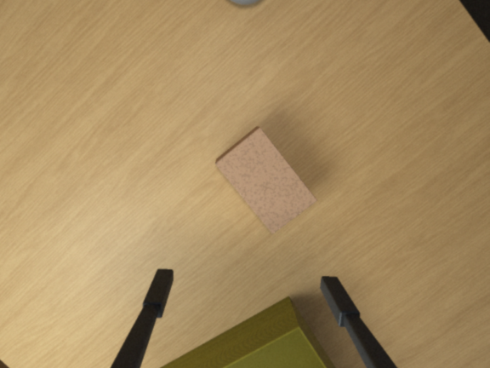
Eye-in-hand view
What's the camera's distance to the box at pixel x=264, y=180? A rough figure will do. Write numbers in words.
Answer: forty-four centimetres
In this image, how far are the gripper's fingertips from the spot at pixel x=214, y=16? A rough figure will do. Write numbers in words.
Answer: thirty-nine centimetres
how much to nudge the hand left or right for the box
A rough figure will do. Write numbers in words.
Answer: right: four centimetres
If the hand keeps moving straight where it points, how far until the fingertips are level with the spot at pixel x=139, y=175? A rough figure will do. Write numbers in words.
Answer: thirty-three centimetres
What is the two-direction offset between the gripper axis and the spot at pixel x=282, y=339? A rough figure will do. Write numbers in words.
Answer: right: eight centimetres, down: twenty-eight centimetres
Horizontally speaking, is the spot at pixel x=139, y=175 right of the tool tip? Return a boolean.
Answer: false
